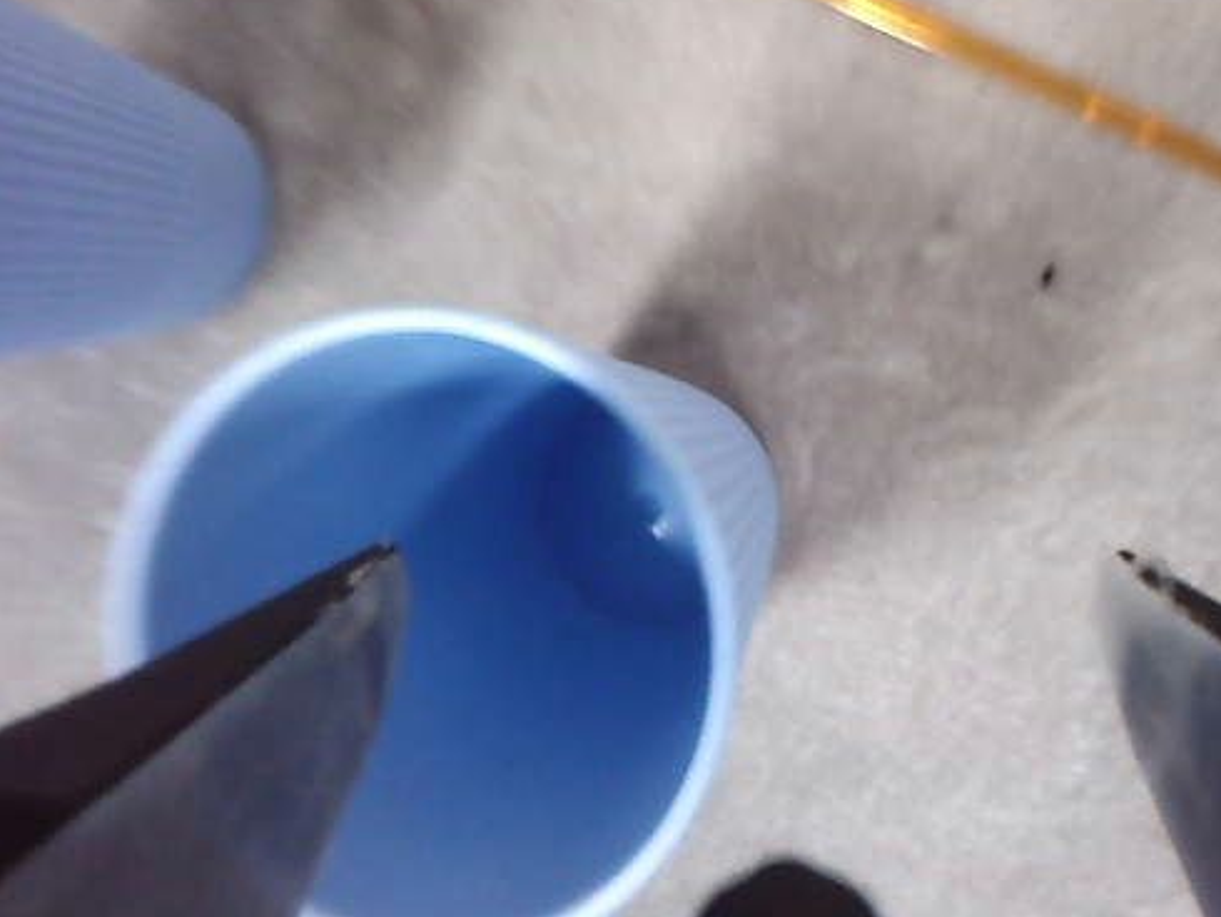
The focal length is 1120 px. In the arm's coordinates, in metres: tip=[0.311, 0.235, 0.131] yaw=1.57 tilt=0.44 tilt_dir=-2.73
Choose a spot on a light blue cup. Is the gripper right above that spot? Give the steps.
Light blue cup: pixel (579, 504)
Where the gripper would land: (873, 516)
Gap right in the picture ≈ -0.065 m
Gap up in the picture ≈ 0.000 m
Picture right, in the arm's axes = (cos(yaw), sin(yaw)) = (cos(1.57), sin(1.57)) = (0.001, 1.000)
Picture up, in the arm's axes = (-sin(yaw), cos(yaw)) = (-1.000, 0.001)
Move = gap right × picture right + gap up × picture up = -0.065 × (0.001, 1.000) + 0.000 × (-1.000, 0.001) = (0.000, -0.065) m
Goal = tip + move = (0.311, 0.235) + (0.000, -0.065) = (0.311, 0.170) m
Length of the move = √(0.000² + (-0.065)²) = 0.065 m
Lined up (within 0.02 m)? 0.065 ≥ 0.02, so no
